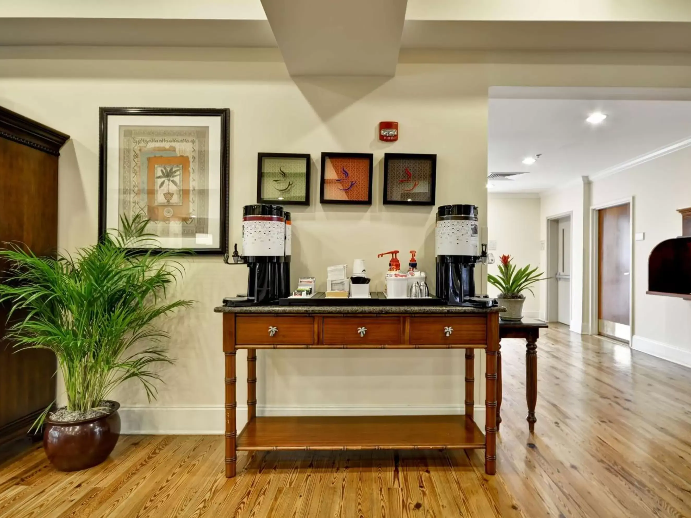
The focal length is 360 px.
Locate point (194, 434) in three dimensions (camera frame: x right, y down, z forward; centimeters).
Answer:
(-94, 110, 230)

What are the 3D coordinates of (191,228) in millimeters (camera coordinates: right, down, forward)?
(-970, -195, 2323)

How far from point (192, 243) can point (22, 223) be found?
87cm

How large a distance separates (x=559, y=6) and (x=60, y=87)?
3016 mm

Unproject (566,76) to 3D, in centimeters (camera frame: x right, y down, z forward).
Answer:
(142, -117, 224)

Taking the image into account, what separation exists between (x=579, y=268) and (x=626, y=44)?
4.07 meters

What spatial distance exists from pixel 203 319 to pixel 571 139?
404cm

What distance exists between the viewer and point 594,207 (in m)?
5.22

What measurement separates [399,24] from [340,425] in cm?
216

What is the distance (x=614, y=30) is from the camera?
78.2 inches

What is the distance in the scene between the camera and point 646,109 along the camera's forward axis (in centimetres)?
301

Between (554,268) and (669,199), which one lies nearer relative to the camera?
(669,199)

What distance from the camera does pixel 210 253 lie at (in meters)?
2.31

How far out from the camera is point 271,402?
2290mm

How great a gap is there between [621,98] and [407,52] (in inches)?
60.0

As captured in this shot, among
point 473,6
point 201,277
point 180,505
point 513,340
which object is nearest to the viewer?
point 180,505

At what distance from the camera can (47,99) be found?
237 centimetres

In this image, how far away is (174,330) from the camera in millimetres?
2324

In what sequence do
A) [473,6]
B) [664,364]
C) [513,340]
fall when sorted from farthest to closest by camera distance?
[513,340], [664,364], [473,6]

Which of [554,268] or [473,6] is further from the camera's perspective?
[554,268]

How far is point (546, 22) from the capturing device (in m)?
1.94

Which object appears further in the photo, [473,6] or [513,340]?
[513,340]

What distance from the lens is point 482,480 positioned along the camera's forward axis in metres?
1.76
